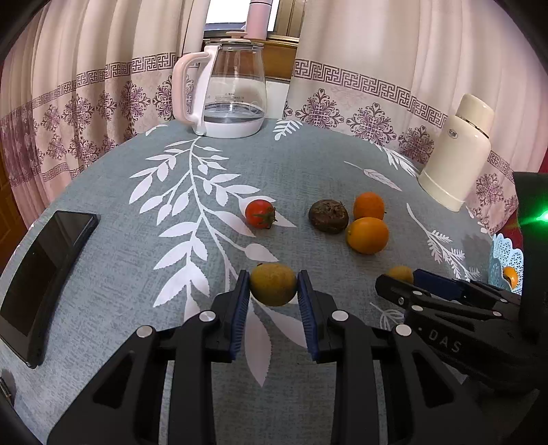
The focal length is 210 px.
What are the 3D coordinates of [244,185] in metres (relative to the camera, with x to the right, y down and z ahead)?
(-0.032, -0.046, 0.243)

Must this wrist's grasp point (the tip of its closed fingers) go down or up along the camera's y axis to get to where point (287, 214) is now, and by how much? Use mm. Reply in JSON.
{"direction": "up", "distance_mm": 45}

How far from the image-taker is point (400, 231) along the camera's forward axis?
0.750ft

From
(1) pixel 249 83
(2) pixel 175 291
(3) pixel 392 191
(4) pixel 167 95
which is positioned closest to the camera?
(2) pixel 175 291

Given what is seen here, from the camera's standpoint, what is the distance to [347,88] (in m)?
0.445

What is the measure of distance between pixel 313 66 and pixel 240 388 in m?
0.567

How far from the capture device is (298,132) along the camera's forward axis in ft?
1.371

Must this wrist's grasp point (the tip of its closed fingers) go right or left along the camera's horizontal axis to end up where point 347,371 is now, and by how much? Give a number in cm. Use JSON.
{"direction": "right", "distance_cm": 2.3}

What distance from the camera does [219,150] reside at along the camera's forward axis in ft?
0.993

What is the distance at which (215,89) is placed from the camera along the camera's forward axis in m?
0.304

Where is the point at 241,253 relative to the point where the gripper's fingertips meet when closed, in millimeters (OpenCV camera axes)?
(-25, -11, 42)

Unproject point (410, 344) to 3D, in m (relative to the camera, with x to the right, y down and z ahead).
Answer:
(0.049, 0.043, 0.054)

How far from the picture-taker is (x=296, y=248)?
187 millimetres

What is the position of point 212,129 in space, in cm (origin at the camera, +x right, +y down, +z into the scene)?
(-10.7, -17.1, 34.0)

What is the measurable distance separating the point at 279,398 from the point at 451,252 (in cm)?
28.5

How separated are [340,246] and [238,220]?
101 millimetres

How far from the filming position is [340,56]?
0.385 metres

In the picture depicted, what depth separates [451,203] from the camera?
313 mm

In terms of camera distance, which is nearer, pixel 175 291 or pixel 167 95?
pixel 175 291

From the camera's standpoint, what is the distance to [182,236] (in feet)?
0.566

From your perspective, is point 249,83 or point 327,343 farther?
point 249,83

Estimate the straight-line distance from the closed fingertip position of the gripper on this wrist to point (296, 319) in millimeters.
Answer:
36

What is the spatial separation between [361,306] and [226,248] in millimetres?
121

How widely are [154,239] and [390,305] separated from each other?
0.697 feet

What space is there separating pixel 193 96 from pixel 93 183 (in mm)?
226

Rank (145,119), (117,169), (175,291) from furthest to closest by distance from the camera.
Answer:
(145,119) → (117,169) → (175,291)

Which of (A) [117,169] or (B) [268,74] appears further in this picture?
(B) [268,74]
